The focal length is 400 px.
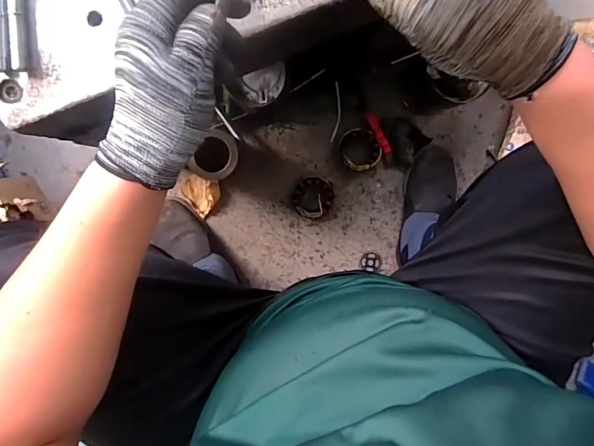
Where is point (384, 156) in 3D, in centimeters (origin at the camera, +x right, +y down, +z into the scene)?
(18.2, -13.9, 81.2)

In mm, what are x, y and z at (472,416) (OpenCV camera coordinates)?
(119, 130, 272)

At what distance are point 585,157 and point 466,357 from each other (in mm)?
184

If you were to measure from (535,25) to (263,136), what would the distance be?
0.61m

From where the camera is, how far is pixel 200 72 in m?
0.25

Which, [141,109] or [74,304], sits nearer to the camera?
[141,109]

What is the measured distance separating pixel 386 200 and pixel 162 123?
0.65 metres

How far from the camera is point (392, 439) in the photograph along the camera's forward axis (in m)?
0.28

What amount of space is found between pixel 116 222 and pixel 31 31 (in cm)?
21.5

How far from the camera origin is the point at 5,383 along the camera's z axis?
289mm

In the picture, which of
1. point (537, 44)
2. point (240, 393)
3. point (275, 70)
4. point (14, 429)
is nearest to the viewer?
point (537, 44)

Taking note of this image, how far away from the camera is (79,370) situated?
32.5 cm

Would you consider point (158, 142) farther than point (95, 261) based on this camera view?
No

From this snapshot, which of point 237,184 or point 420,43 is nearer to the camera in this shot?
point 420,43

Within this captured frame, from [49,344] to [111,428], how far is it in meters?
0.19

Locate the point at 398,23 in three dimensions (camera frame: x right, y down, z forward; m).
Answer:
(0.069, -0.135, 0.262)

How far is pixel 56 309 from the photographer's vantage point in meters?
0.29

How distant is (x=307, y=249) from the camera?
85.0cm

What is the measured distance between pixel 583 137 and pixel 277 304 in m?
0.34

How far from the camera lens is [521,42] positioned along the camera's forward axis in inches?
9.50

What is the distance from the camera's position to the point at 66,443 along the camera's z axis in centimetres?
33.8

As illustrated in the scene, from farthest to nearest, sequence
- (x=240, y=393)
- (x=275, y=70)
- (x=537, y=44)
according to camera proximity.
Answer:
(x=275, y=70) > (x=240, y=393) > (x=537, y=44)

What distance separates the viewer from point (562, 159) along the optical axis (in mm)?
301
